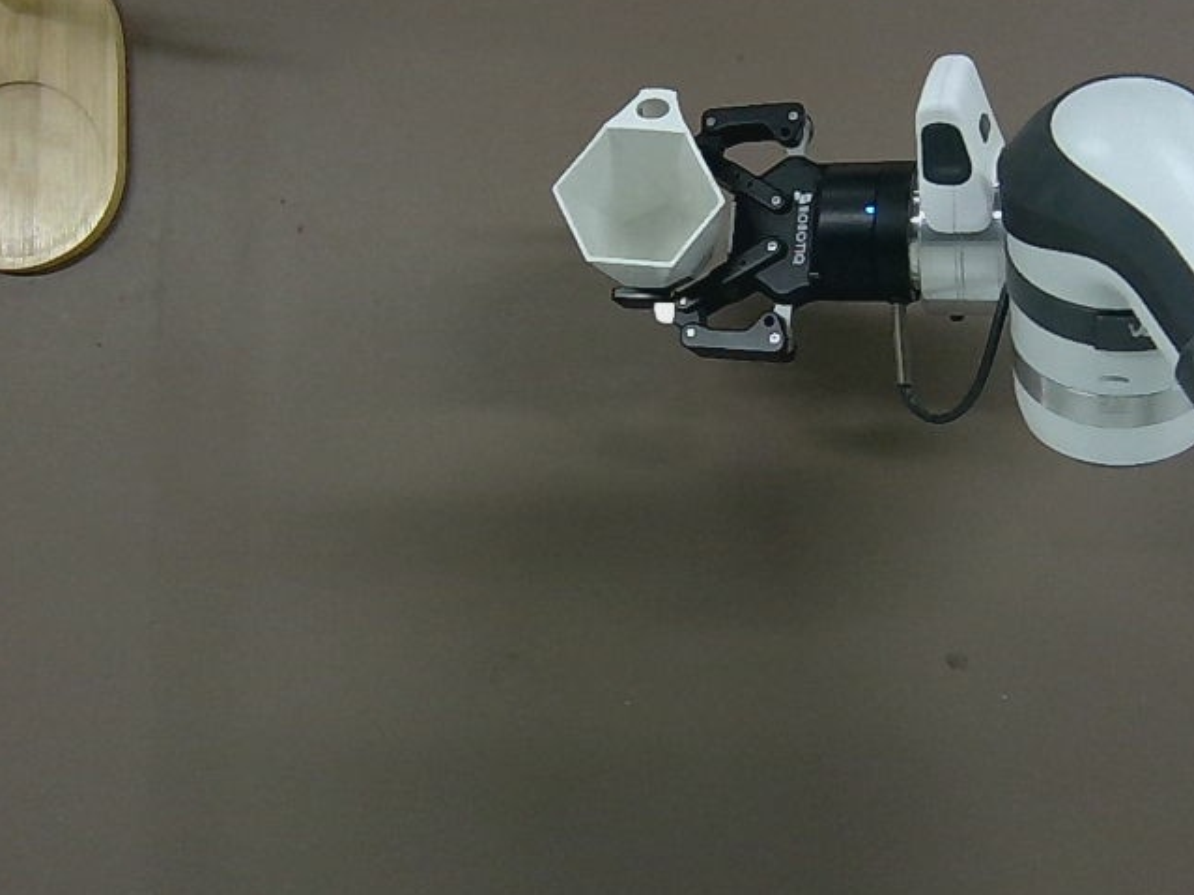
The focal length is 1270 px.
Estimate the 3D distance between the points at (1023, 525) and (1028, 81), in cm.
30.4
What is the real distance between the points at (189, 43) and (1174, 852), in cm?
85.2
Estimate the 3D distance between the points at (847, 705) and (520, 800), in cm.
22.2
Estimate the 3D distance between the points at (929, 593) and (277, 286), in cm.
48.2
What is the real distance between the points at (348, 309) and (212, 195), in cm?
12.1
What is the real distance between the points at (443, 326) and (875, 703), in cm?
38.1
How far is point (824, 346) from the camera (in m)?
0.86
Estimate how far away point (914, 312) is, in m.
0.86
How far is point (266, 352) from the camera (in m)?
0.85
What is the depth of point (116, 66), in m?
0.86
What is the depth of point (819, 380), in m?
0.85
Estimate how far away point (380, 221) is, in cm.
86.3
